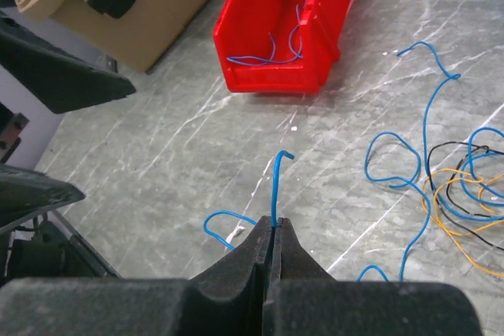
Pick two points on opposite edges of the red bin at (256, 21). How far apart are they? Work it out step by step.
Actual size ≈ 13.2 cm
Edges: (215, 46), (337, 46)
Size in the image = 337 - 215 = 122 px
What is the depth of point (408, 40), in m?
0.335
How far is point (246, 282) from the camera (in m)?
0.074
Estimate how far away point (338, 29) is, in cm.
37.1
